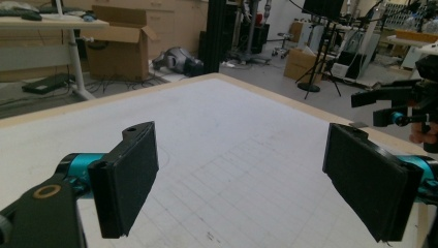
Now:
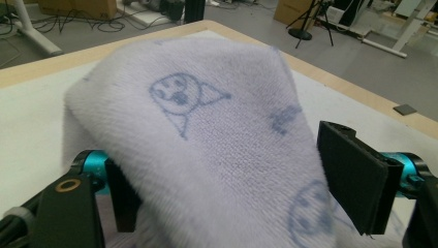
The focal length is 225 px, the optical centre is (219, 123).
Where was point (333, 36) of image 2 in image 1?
[339, 88]
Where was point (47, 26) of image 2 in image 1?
[94, 87]
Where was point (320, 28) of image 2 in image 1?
[328, 81]
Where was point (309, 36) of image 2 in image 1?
[317, 89]
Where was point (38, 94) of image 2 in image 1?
[113, 108]
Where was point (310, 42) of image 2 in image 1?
[318, 94]
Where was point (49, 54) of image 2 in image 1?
hidden
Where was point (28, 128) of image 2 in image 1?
[109, 122]
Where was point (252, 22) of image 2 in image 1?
[264, 79]
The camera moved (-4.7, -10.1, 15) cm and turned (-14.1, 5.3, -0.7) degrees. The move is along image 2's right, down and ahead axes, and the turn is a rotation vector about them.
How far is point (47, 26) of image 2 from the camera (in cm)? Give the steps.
Same point in image 1: (94, 87)
Lens distortion: small
Without the rotation = (94, 87) rotated by (14.1, -5.3, 0.7) degrees = (55, 20)
Parallax in x = 55 − 47 = 8 px, too small to triangulate
Estimated depth ≈ 165.8 cm
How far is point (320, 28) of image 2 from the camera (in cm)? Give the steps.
Same point in image 1: (328, 81)
Lens distortion: small
Without the rotation = (328, 81) rotated by (14.1, -5.3, 0.7) degrees = (311, 24)
Parallax in x = 311 − 320 = -9 px, too small to triangulate
Estimated depth ≈ 287.2 cm
